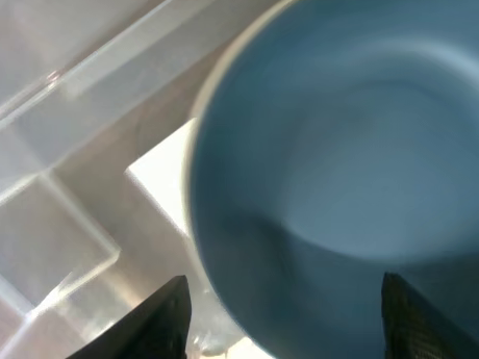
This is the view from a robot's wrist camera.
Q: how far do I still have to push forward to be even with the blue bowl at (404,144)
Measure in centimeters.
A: ~11.7 cm
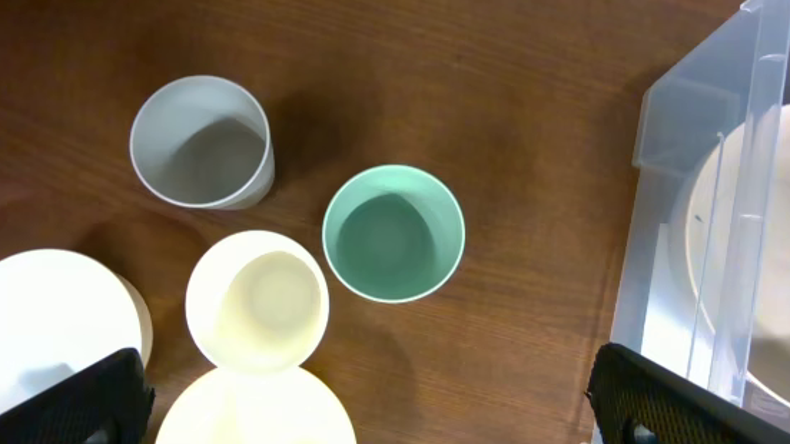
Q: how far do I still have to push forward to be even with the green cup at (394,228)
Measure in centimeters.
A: ~22.6 cm
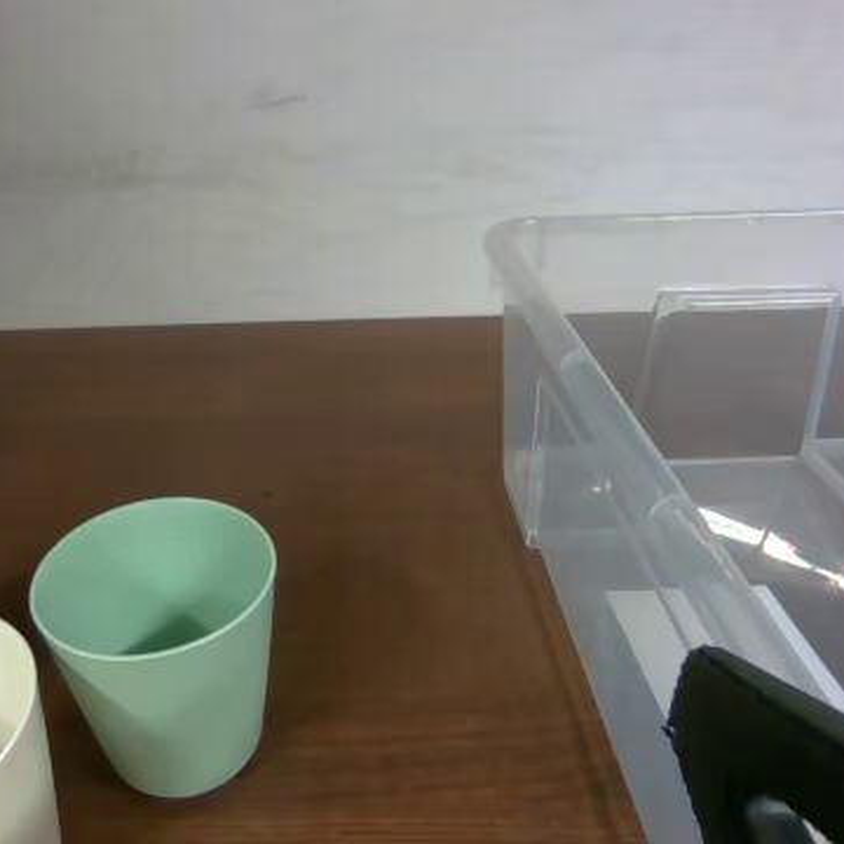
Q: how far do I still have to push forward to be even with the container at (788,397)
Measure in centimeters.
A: ~30.4 cm
